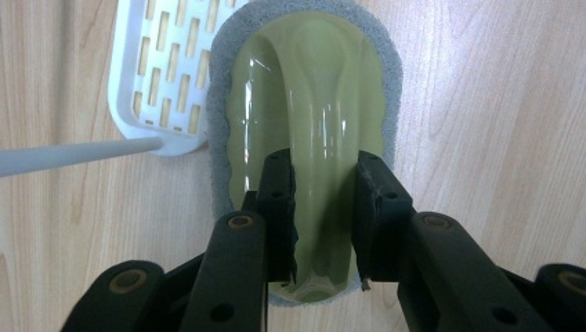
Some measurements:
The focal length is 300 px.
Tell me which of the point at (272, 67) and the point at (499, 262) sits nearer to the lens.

The point at (272, 67)

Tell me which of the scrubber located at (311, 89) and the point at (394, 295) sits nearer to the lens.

The scrubber located at (311, 89)

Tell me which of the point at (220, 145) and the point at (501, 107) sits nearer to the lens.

The point at (220, 145)

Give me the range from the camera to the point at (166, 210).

Approx. 20.3 cm

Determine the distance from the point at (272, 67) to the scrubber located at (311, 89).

Approx. 1.9 cm

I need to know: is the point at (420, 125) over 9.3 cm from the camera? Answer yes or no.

Yes

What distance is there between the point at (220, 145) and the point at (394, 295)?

Approx. 15.5 cm

